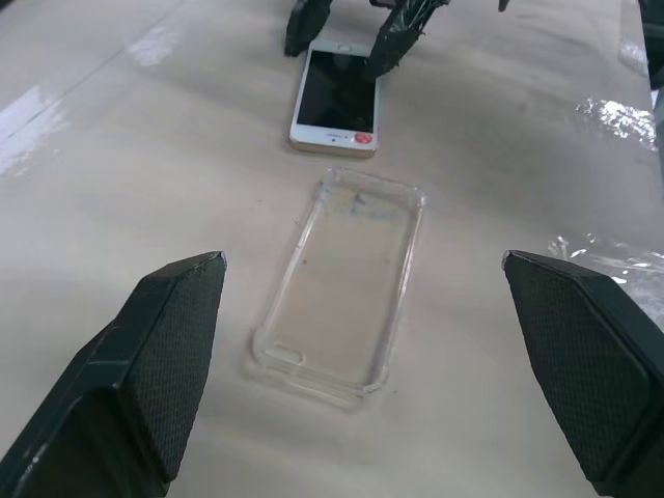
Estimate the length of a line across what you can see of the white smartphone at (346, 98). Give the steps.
Real span ≈ 5.1 cm
Opposite edges: (298, 93), (377, 102)
Span in pixels = √((377 − 298)² + (102 − 93)²) = 80 px
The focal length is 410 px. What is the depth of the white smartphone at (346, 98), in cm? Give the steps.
Depth = focal length × real span / span in pixels = 410 × 5.1 / 80 = 26.1 cm
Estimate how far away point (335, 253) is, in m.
0.20
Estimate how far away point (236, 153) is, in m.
0.23
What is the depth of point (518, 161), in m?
0.25
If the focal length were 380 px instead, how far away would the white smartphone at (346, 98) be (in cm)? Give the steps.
Depth = focal length × real span / span in pixels = 380 × 5.1 / 80 = 24.2 cm
